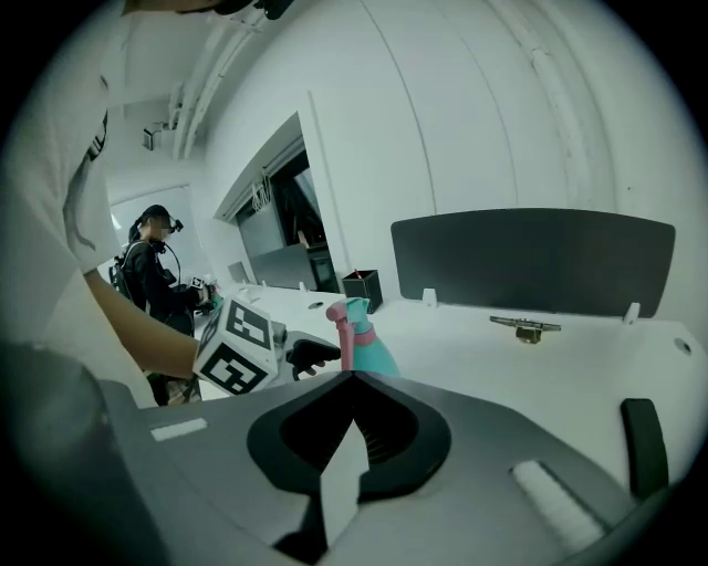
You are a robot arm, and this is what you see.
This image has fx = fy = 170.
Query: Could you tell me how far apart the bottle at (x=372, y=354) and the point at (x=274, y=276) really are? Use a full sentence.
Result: The direct distance between the bottle at (x=372, y=354) and the point at (x=274, y=276) works out to 100 cm.
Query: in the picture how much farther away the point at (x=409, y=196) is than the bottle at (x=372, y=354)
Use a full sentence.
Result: The point at (x=409, y=196) is farther from the camera than the bottle at (x=372, y=354) by 40 cm.
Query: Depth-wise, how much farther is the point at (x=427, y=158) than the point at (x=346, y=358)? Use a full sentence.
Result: Relative to the point at (x=346, y=358), the point at (x=427, y=158) is further back by 35 cm.
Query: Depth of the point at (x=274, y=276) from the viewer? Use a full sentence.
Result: The camera is separated from the point at (x=274, y=276) by 102 cm.
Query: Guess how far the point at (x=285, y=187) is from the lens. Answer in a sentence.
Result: The distance from the camera to the point at (x=285, y=187) comes out to 134 cm.
